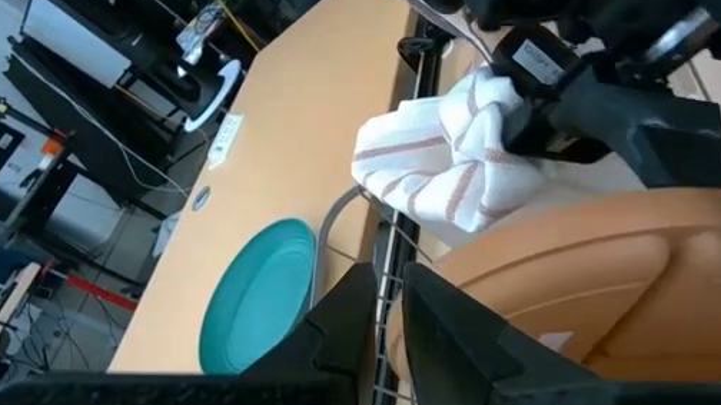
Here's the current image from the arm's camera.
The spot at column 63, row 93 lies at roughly 315.4cm from the camera.
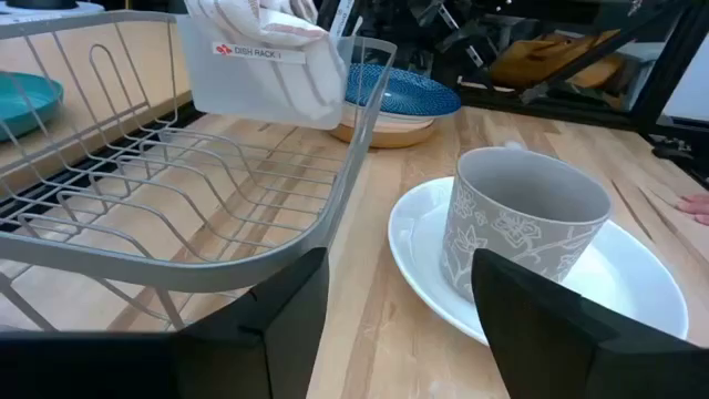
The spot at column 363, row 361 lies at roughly 23.2cm from the camera.
